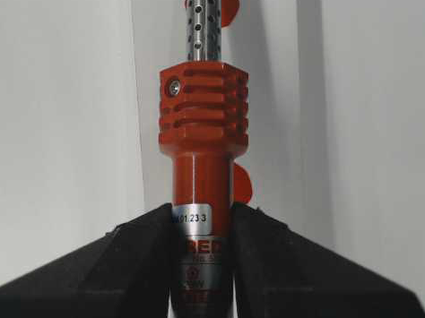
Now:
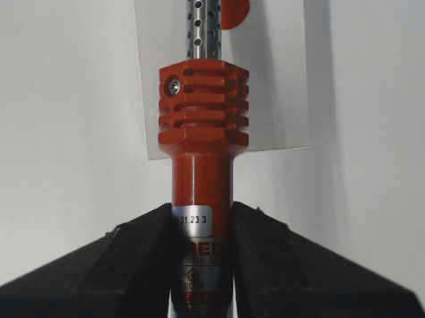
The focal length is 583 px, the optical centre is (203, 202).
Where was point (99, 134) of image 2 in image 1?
hidden
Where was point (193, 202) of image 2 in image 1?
moved
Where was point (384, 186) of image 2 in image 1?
out of view
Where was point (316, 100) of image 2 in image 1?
hidden
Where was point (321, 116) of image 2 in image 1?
hidden
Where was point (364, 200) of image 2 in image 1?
out of view
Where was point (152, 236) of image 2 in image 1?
on the gripper
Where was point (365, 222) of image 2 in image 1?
out of view
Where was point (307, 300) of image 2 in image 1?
on the gripper
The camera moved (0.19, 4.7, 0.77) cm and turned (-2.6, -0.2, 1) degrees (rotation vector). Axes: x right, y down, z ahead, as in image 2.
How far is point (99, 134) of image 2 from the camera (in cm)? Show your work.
Match in image 1: hidden, so can't triangulate
Depth by eye ≈ 21.2 cm
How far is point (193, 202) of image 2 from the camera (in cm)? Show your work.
Match in image 1: it moved, so can't triangulate
Depth by eye ≈ 15.0 cm
